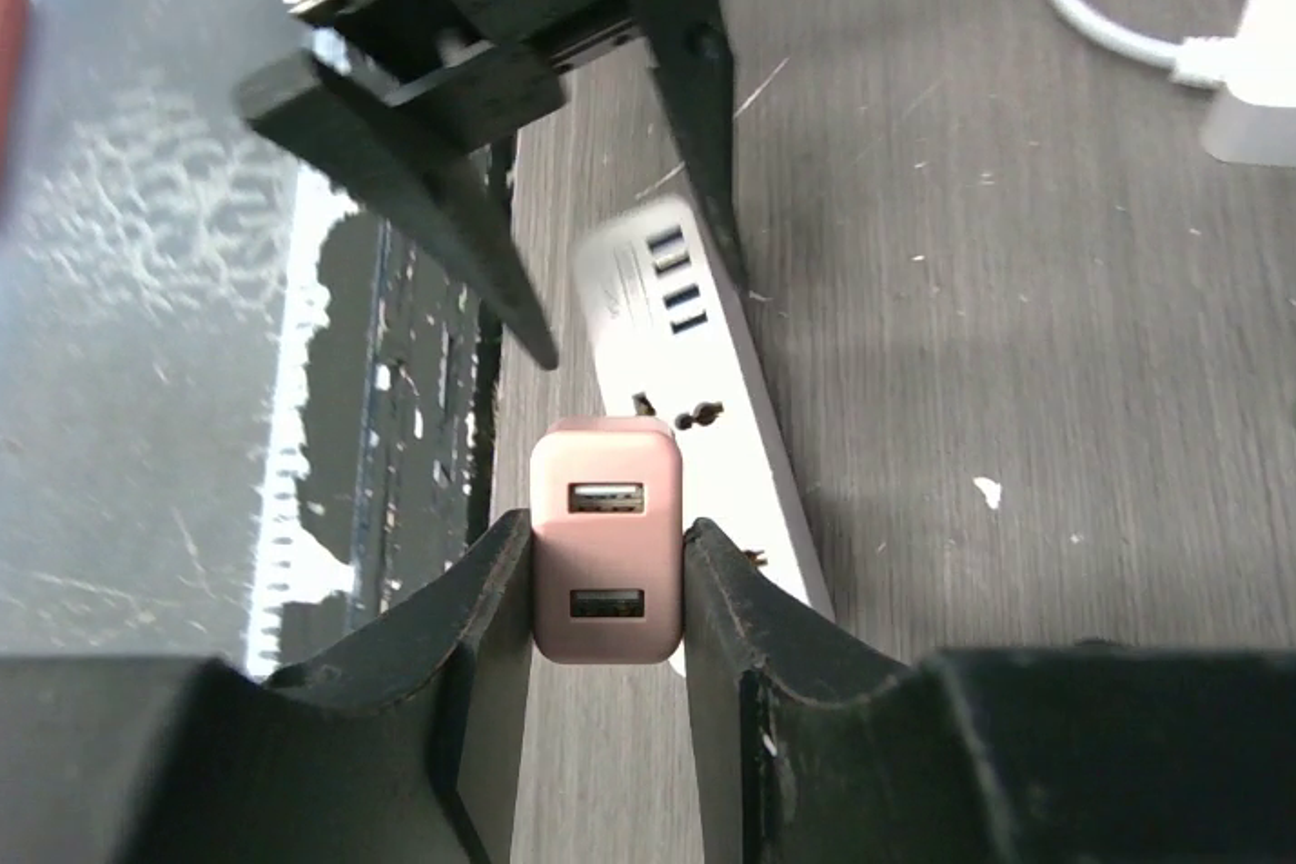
Dragging both straight at the camera, does the white power strip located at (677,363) reach it after the plug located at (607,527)?
Answer: yes
Would the camera flash's light be weaker by the time it reached the plug than at the white power strip?
Answer: no
Reading the picture as a north-up map, is the white power strip further south than the plug?
Answer: no
